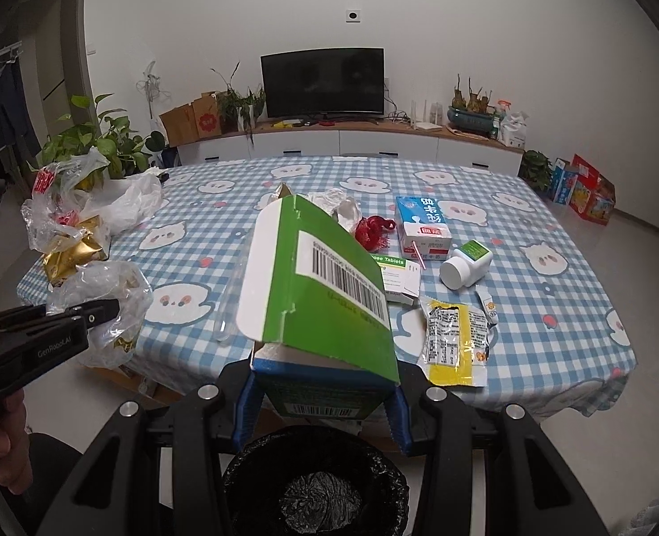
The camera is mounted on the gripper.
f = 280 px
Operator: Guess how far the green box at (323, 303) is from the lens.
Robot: Roughly 67mm from the viewpoint.
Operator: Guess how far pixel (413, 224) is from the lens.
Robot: Roughly 362mm from the viewpoint.
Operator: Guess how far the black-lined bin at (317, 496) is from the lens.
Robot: Roughly 466mm from the viewpoint.
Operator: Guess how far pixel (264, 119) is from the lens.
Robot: Roughly 1595mm from the viewpoint.
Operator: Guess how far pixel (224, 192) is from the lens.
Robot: Roughly 561mm from the viewpoint.
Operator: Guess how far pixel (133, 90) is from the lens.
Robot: Roughly 1476mm from the viewpoint.
